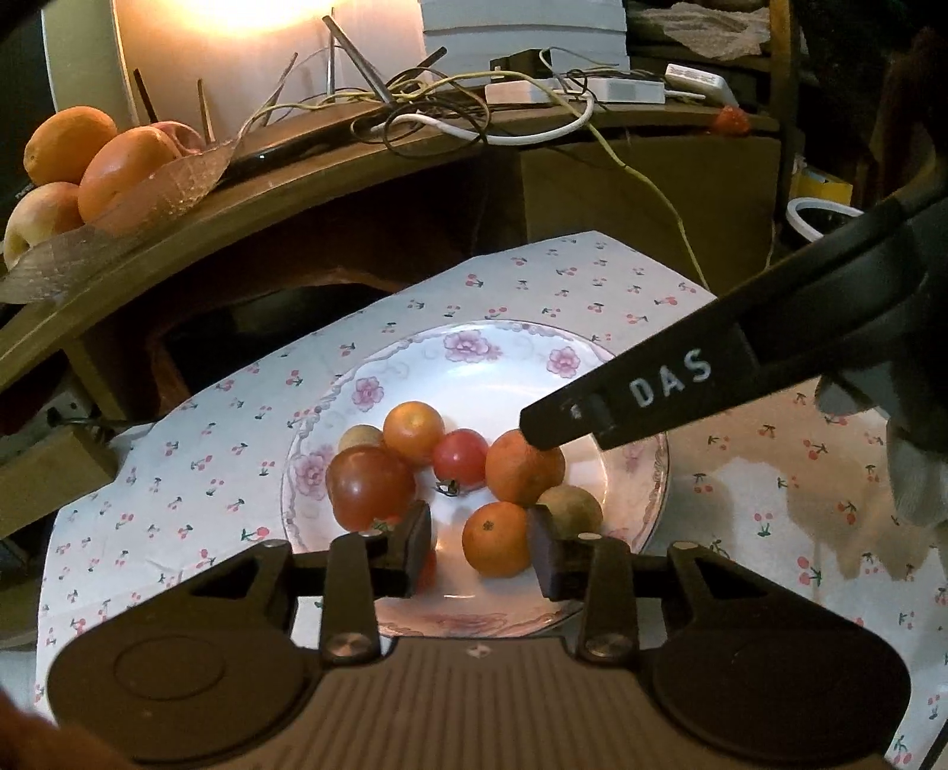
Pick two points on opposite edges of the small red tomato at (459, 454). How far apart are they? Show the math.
Actual size ≈ 2.7 cm
Opposite edges: (456, 486), (462, 429)
Apparent size = √((462 − 456)² + (486 − 429)²) = 57 px
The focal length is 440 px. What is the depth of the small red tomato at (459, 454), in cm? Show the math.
Depth = focal length × actual size / apparent size = 440 × 2.7 / 57 = 20.8 cm
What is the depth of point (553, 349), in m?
0.24
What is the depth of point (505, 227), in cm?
39.5
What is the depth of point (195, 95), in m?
0.41
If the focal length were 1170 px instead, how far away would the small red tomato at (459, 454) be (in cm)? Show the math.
Depth = focal length × actual size / apparent size = 1170 × 2.7 / 57 = 55.4 cm
